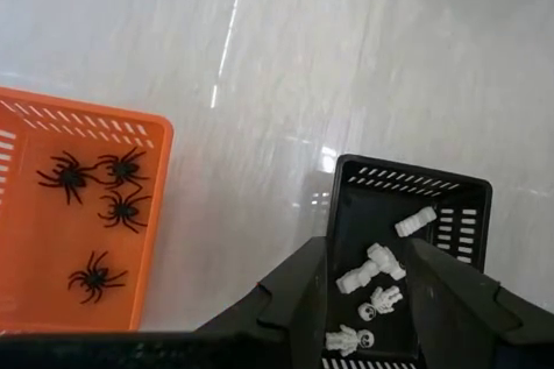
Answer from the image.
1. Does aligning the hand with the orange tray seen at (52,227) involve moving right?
No.
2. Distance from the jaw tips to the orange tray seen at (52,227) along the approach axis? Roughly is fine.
About 5 inches, forward only.
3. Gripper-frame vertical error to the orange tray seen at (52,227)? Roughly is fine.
Go 2 inches down.
